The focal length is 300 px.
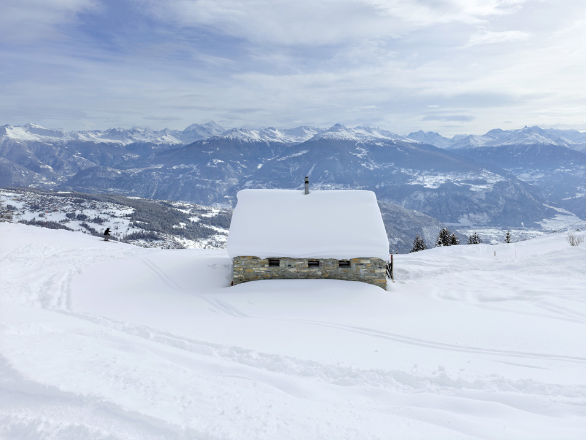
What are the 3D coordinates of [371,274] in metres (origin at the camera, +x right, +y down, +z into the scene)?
(4.37, 3.07, 16.82)

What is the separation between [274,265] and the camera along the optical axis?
17123 mm

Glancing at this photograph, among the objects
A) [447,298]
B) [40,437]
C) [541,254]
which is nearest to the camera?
[40,437]

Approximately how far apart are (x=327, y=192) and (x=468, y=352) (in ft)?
44.7

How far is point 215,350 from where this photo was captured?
860cm

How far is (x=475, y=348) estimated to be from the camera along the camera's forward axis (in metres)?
9.41

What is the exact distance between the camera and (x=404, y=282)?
1870 centimetres

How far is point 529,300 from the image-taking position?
47.7 ft

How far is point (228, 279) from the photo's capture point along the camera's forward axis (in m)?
18.2

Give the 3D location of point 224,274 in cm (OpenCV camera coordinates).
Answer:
(-428, 341, 1871)

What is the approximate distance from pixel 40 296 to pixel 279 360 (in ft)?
42.3

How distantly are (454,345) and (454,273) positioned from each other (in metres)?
12.0

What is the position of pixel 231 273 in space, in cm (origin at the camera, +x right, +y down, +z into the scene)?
(-387, 335, 1876)

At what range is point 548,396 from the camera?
263 inches

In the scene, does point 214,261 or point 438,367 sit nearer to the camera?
point 438,367

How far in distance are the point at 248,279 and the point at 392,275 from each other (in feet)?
30.8

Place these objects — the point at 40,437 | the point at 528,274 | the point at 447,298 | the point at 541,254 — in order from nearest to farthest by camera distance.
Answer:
the point at 40,437 < the point at 447,298 < the point at 528,274 < the point at 541,254

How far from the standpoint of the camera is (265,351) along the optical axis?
859 centimetres

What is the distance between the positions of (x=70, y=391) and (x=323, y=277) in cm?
1298

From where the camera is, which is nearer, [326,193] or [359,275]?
[359,275]

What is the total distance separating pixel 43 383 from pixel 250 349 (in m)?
4.66

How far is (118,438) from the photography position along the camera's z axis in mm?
4405
